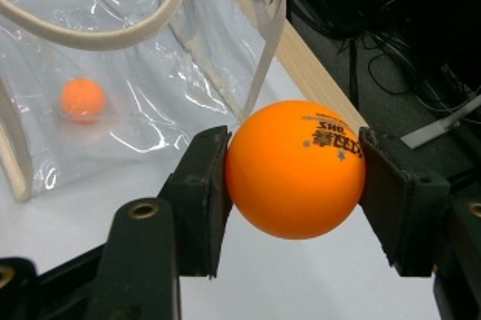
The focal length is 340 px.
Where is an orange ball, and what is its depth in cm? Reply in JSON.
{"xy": [82, 93], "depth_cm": 31.6}
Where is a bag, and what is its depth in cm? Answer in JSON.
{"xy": [158, 25], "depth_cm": 16.9}
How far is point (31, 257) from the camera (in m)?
0.27
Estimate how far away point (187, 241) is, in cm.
7.4
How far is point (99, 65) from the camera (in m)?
0.38
